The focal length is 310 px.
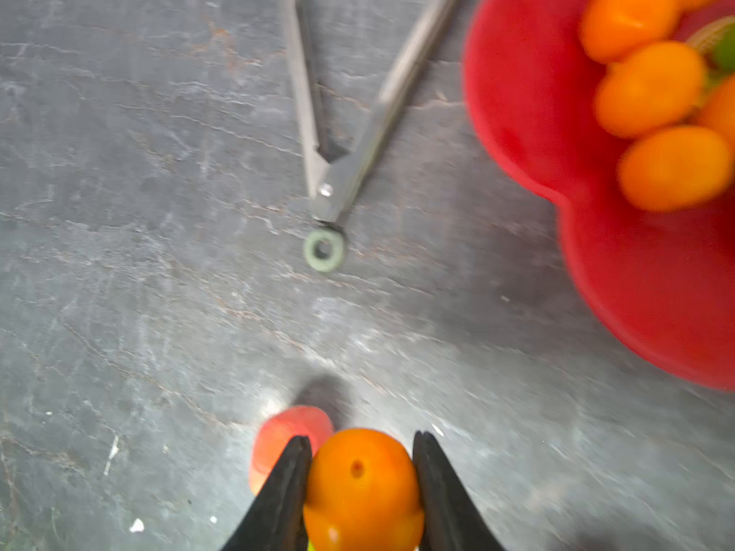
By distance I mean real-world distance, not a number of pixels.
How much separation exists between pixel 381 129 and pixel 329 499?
0.147m

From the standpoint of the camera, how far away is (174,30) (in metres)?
0.207

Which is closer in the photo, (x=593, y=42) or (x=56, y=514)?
(x=593, y=42)

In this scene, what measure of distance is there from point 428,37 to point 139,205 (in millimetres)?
204

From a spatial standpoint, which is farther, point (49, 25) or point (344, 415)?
point (49, 25)

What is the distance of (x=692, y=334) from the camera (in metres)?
0.109

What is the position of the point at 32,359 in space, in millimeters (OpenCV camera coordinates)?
(-242, 57, 217)

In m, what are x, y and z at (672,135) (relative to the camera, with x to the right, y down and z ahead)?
(0.118, -0.051, 0.123)

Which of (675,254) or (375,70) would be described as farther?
(375,70)

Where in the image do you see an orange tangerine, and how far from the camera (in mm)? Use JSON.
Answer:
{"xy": [363, 491], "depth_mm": 74}

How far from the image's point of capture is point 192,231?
19.7 cm

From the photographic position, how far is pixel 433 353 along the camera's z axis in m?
0.164

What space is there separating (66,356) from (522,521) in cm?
29.8

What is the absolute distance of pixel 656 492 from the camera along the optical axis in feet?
0.470

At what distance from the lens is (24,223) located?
225 mm

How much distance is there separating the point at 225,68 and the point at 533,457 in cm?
27.5

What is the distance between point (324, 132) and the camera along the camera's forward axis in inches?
6.94

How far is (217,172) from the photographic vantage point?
195 millimetres
